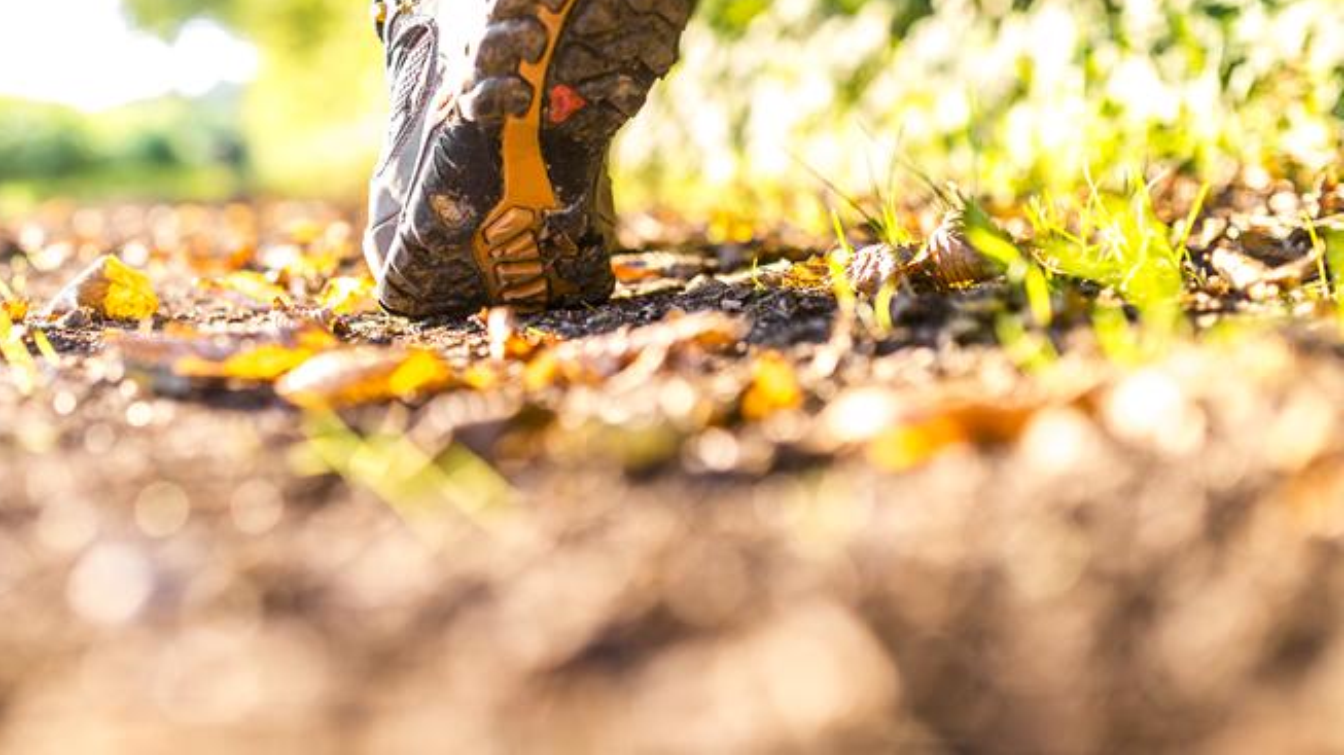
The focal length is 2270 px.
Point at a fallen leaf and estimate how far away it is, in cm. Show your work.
Location: (221, 352)
Edges: (108, 346), (336, 346)
Apparent size = 336 - 108 = 228 px
Physical size ≈ 8.6 cm
Depth = focal length × physical size / apparent size = 2270 × 8.6 / 228 = 85.6 cm
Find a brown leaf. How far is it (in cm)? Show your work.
Location: (365, 377)
Edges: (276, 385), (449, 369)
Apparent size = √((449 - 276)² + (385 - 369)²) = 174 px
Physical size ≈ 6.2 cm
Depth = focal length × physical size / apparent size = 2270 × 6.2 / 174 = 80.9 cm
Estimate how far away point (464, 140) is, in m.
0.99
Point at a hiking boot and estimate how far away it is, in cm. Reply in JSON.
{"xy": [517, 81], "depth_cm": 96.7}
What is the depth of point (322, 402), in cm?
79.9
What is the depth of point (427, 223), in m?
1.01
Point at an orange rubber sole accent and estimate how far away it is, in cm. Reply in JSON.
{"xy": [523, 130], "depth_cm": 98.8}
